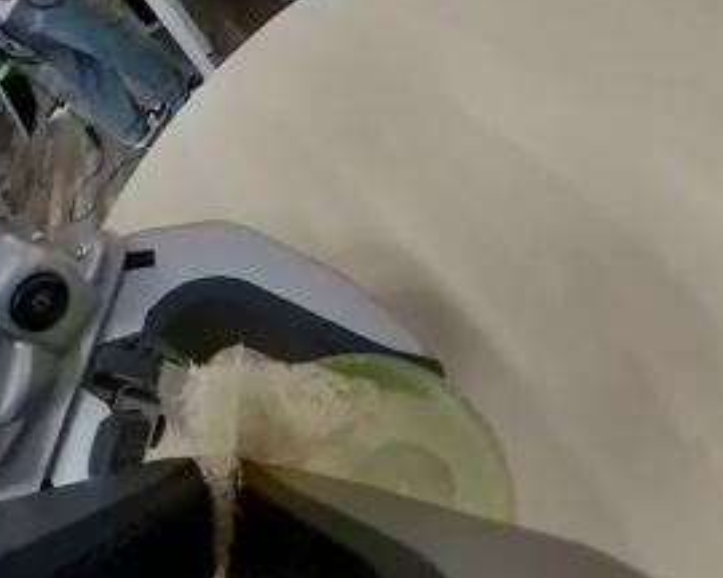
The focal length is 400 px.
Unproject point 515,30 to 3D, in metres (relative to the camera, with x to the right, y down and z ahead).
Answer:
(0.121, -0.180, 0.268)

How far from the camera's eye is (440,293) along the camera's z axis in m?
0.203

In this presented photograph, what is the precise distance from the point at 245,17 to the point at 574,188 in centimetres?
195.8

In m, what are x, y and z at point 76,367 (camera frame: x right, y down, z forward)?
(-0.071, 0.022, 0.086)

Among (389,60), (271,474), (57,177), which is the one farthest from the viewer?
(57,177)

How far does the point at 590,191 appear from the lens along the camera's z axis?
8.19 inches

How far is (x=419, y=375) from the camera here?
11.1 cm

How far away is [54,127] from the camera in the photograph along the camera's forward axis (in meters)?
1.851

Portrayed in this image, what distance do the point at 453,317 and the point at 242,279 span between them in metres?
0.118

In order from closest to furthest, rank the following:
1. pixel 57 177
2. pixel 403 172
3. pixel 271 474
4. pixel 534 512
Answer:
pixel 271 474 < pixel 534 512 < pixel 403 172 < pixel 57 177

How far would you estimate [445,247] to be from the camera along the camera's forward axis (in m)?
0.212

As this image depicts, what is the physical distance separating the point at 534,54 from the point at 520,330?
19.1 centimetres

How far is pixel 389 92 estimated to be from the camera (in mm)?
269

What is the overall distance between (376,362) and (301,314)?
27mm

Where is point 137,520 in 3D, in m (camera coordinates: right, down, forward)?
(-0.039, 0.046, 0.064)

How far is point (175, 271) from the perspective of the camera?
0.342ft

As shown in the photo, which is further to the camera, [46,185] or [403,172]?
[46,185]

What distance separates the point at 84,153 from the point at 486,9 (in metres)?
2.054

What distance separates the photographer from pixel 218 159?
280 millimetres

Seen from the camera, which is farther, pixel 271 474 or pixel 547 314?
pixel 547 314

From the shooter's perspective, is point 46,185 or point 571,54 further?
point 46,185

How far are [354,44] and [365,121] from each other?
9.7 cm

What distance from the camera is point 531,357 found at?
0.597ft
